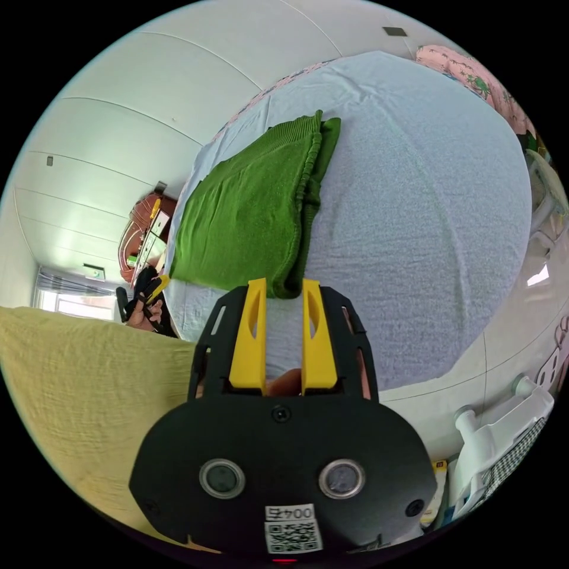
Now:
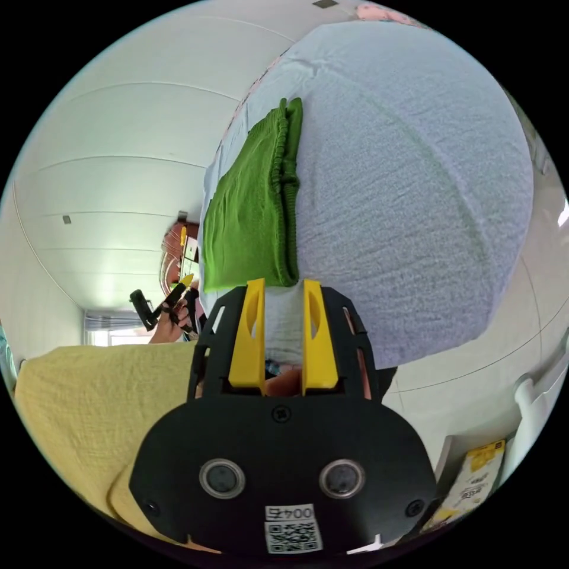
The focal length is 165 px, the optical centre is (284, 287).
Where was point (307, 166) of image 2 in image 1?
[333, 194]
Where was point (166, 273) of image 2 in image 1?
[126, 243]
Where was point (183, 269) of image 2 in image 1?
[145, 244]
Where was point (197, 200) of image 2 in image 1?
[181, 175]
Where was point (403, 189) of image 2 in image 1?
[418, 256]
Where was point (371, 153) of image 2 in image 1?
[400, 212]
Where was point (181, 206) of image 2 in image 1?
[162, 177]
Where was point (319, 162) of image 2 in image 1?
[347, 196]
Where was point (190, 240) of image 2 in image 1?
[161, 214]
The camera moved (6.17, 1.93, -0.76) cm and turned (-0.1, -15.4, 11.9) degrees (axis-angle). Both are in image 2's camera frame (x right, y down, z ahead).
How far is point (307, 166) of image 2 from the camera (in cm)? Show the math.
Same point in image 1: (333, 194)
Lens distortion: too large to triangulate
Depth: about 19.4 cm
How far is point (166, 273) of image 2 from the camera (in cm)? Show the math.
Same point in image 1: (126, 243)
Lens distortion: too large to triangulate
Depth: about 212.0 cm
